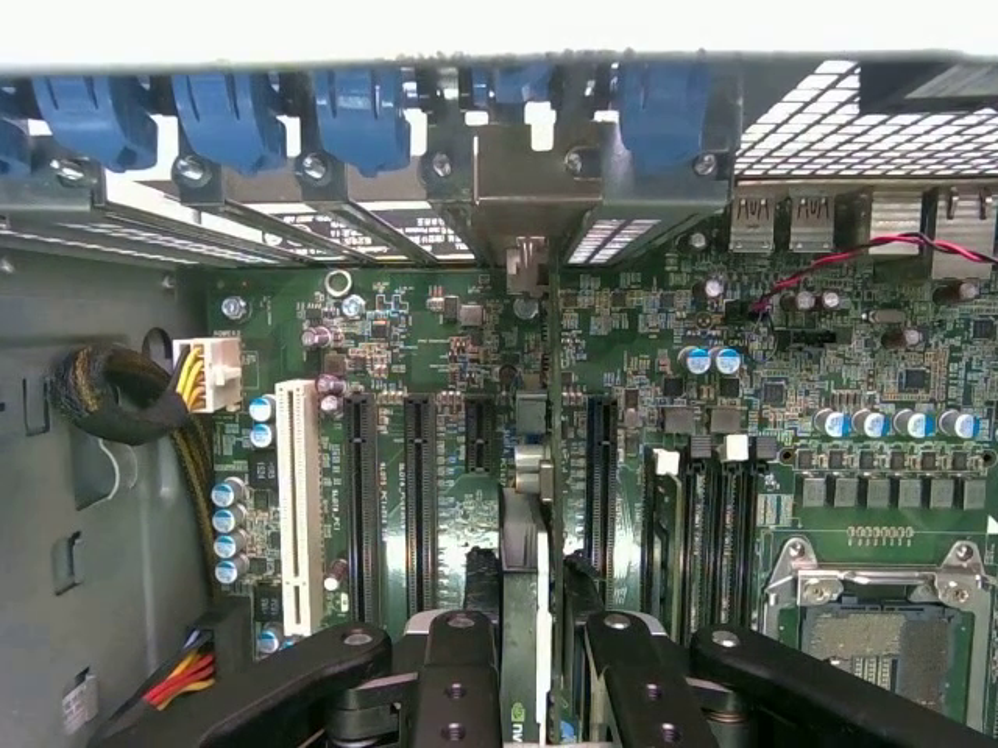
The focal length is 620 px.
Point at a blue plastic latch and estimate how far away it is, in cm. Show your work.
Pixel: (360, 116)
Edge pixels: (318, 126), (405, 115)
Size in pixels = √((405 - 318)² + (126 - 115)²) = 88 px
Real size ≈ 1.2 cm
Depth = focal length × real size / size in pixels = 620 × 1.2 / 88 = 8.5 cm
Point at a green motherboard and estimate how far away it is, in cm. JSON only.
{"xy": [735, 328], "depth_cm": 20.3}
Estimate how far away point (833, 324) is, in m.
0.201
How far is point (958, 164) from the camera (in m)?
0.149
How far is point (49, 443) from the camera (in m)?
0.152
